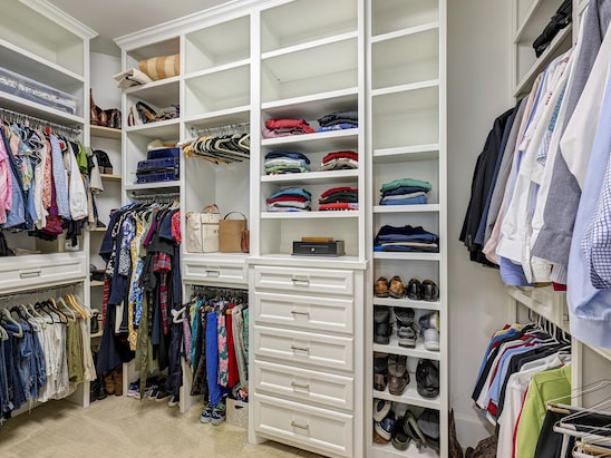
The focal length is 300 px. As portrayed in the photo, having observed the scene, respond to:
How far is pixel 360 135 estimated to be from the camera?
163 cm

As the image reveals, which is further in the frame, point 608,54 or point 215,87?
point 215,87

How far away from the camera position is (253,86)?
185 cm

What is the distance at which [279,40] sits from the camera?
6.94ft

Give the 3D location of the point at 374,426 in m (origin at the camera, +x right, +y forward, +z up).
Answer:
(0.38, 1.67, -1.10)

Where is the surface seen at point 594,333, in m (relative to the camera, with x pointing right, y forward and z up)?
(0.60, 0.62, -0.22)

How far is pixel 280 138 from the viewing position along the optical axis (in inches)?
70.5

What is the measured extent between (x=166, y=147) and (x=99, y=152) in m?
0.58

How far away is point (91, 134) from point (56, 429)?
6.79 feet

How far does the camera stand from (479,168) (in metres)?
1.50

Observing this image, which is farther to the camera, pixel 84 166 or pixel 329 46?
pixel 84 166

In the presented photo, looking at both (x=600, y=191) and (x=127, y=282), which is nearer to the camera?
(x=600, y=191)

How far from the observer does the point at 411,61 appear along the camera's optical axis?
6.08 ft

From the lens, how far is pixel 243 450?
5.61 ft

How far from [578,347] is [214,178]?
2.31 meters

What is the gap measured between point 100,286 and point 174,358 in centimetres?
100

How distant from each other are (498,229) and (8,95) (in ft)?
8.64

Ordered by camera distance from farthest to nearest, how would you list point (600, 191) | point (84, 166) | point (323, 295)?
point (84, 166), point (323, 295), point (600, 191)

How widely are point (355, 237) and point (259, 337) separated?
863 mm

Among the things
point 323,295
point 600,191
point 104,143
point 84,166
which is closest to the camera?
point 600,191

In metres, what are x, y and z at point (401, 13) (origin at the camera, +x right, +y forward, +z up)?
(0.60, 1.87, 1.35)

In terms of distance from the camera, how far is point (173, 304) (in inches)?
80.7

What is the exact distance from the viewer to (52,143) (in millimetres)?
1907
